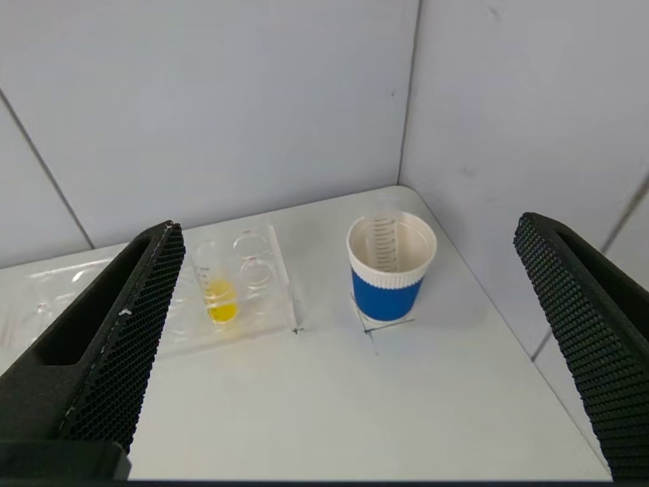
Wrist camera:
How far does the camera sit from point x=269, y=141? approximately 497 millimetres
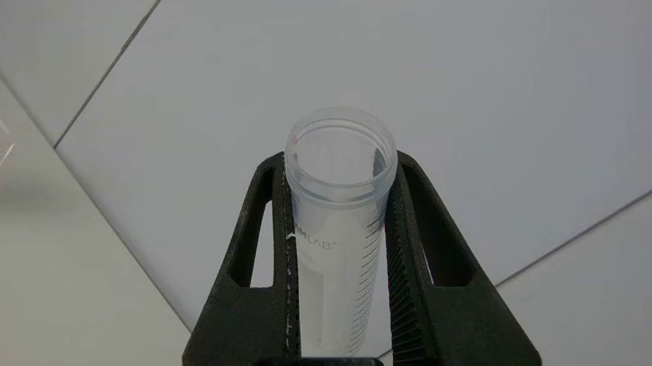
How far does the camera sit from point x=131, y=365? approximately 351 millimetres
